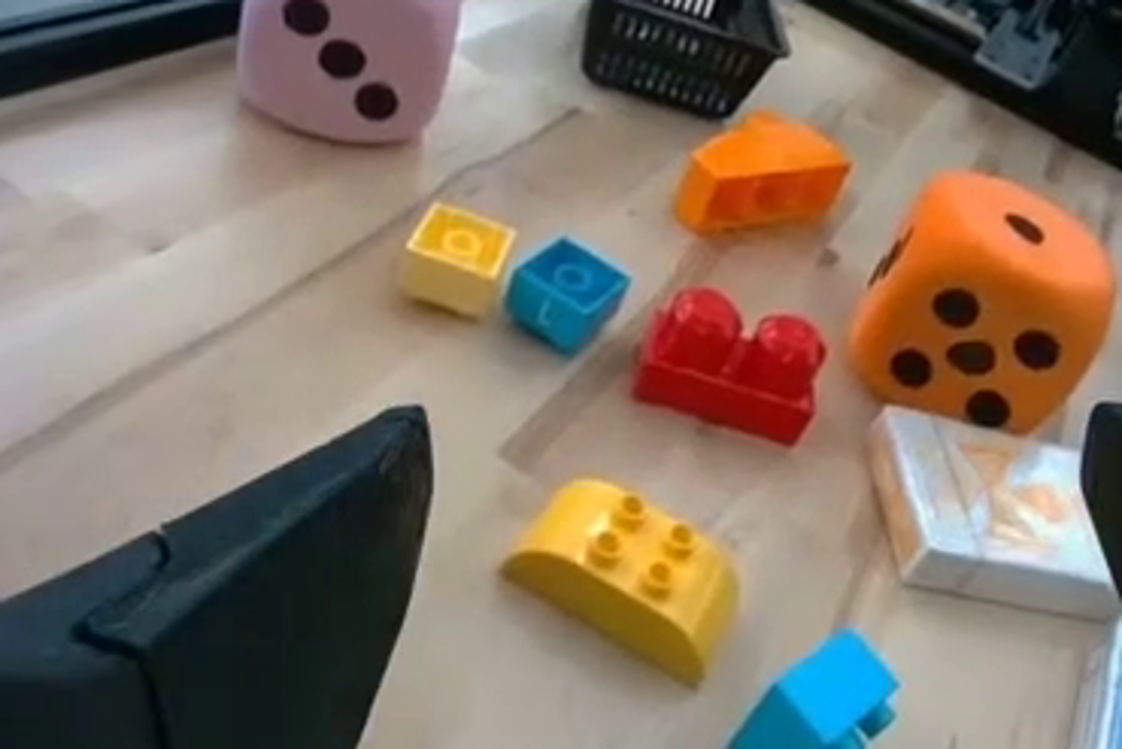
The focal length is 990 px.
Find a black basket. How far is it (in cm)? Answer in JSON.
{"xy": [686, 31], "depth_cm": 50.5}
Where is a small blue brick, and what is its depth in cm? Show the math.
Pixel: (565, 283)
Edges: (521, 265), (604, 320)
Size in pixels = √((604 − 521)² + (320 − 265)²) = 100 px
Real size ≈ 3.7 cm
Distance from the camera = focal length × real size ÷ size in pixels = 990 × 3.7 ÷ 100 = 36.6 cm
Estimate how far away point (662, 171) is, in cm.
48.3
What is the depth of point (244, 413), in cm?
28.7
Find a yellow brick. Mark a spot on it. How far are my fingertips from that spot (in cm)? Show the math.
Where the fingertips would meet: at (770, 444), depth ≈ 11.0 cm
Yellow brick: at (459, 247), depth ≈ 34.8 cm
Ahead = object depth − fingertip depth = 34.8 − 11.0 = 23.8 cm
Right of the fingertips ≈ -8.8 cm
Down from the fingertips ≈ -2.8 cm
Total distance = √(ahead² + right² + down²) = √(23.8² + (-8.8)² + (-2.8)²) = 25.5 cm
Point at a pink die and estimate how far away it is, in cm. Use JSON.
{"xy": [350, 19], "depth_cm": 37.2}
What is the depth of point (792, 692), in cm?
24.1
